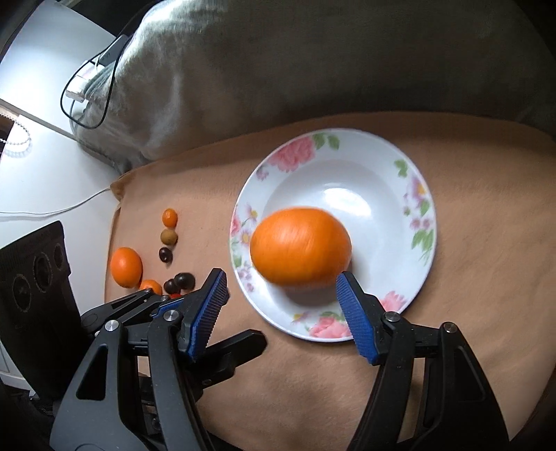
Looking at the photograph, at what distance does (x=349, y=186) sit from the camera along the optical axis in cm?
18.3

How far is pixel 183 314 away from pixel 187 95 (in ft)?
0.63

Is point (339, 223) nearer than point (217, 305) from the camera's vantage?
No

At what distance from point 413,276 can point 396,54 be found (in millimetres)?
164

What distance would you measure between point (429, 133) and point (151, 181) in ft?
1.47

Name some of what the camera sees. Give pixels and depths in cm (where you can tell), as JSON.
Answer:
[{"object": "grey cushion", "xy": [278, 58], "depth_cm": 13.2}, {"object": "white floral plate", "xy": [389, 180], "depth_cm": 15.7}, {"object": "small orange", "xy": [126, 267], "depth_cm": 29.5}, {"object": "large orange", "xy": [300, 246], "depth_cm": 12.3}, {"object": "white table", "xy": [38, 163]}]

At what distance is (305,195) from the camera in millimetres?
202

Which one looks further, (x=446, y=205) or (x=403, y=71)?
(x=446, y=205)

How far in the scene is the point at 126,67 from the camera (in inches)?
5.43

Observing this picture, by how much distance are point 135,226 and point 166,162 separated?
15.1cm

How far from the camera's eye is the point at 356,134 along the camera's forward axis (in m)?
0.17

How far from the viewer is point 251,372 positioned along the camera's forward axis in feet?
0.62

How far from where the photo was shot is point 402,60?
4.28 inches

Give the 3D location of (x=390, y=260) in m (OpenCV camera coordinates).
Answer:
(0.087, 0.032, 0.149)

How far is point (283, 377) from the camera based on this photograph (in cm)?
17.4

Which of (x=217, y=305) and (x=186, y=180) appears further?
(x=186, y=180)

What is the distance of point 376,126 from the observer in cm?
17.7

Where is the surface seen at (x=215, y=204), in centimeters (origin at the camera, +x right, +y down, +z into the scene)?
(-8.1, -1.9, 26.6)
